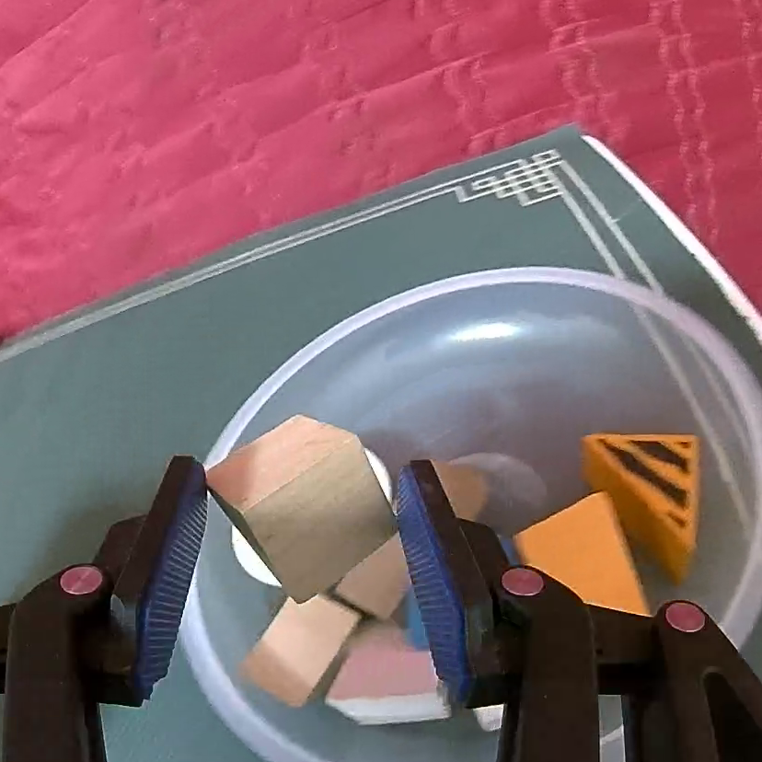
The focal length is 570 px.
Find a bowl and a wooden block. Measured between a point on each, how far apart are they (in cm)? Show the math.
Bowl: pixel (748, 438), depth: about 13.8 cm
Wooden block: pixel (302, 516), depth: about 11.4 cm
Gap across the image: about 14.5 cm
Depth gap = 13.8 - 11.4 = 2.4 cm
Distance = sqrt(gap across the image^2 + depth gap^2) = sqrt(14.5^2 + 2.4^2) = 14.7 cm
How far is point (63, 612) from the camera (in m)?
0.067
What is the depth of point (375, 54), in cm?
41.7
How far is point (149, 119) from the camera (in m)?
0.464
